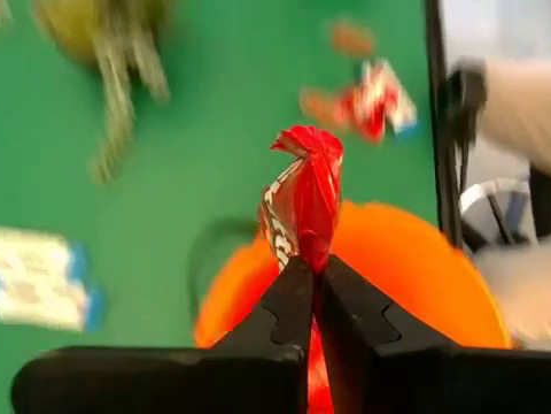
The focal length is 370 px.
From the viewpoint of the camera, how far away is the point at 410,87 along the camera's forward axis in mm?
423

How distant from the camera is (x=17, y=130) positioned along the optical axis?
340mm

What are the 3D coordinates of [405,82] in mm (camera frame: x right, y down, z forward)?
(147, -141, 424)

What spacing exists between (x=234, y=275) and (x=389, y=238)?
0.095m

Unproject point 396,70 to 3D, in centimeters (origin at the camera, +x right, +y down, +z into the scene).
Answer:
(13.7, -15.5, 42.7)

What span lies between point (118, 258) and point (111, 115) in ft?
0.436

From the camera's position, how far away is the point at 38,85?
0.356 meters

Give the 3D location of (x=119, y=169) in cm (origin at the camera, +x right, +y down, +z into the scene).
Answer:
(-14.6, -3.5, 34.4)

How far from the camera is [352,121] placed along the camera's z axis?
393 millimetres

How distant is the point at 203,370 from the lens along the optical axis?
0.035m

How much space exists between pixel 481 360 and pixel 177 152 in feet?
1.144

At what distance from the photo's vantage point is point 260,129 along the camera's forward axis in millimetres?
378

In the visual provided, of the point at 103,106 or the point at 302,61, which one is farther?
the point at 302,61

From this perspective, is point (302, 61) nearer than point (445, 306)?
No

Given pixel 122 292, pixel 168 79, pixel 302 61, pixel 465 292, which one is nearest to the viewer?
pixel 465 292

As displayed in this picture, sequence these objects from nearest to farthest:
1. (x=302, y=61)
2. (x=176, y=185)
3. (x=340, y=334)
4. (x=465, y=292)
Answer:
(x=340, y=334)
(x=465, y=292)
(x=176, y=185)
(x=302, y=61)

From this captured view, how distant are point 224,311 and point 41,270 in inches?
8.02

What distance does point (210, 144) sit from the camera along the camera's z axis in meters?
0.365

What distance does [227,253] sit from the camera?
0.337 m

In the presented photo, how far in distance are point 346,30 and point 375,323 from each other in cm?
43.4

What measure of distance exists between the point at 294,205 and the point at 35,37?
39.9 cm

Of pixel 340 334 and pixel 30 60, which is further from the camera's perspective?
pixel 30 60

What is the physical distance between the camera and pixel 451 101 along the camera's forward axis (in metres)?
0.382
